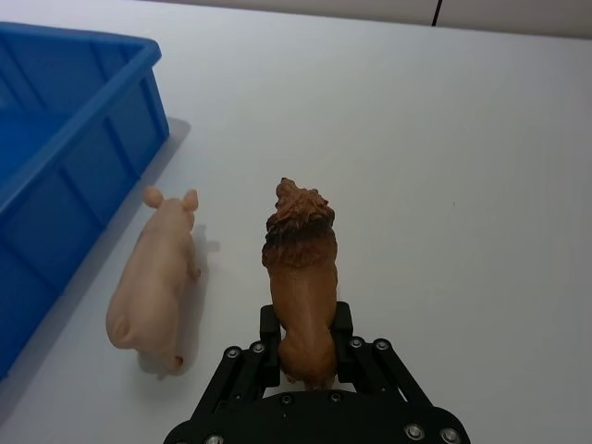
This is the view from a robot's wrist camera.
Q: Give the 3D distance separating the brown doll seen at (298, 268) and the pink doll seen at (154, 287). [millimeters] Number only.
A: 64
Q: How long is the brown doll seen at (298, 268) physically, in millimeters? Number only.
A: 80
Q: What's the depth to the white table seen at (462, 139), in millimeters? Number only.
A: 297
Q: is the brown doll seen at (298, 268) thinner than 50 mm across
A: yes
